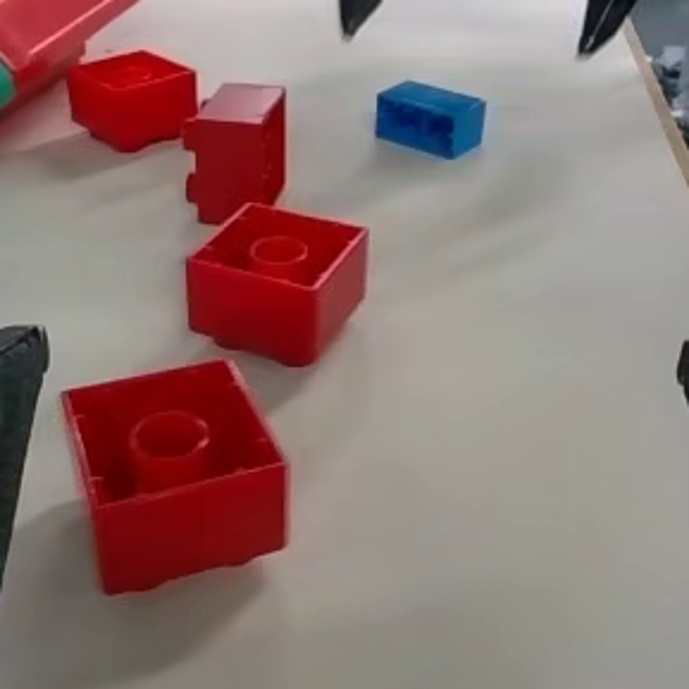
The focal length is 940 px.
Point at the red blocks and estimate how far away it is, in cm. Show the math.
Position in the image: (172, 473)
Edge pixels: (162, 370), (202, 571)
Apparent size = √((202 - 162)² + (571 - 370)²) = 205 px
Actual size ≈ 3.4 cm
Distance from the camera = focal length · actual size / apparent size = 940 · 3.4 / 205 = 15.6 cm
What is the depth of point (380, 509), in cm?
16.7
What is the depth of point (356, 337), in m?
0.214
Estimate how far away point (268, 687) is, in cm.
13.7
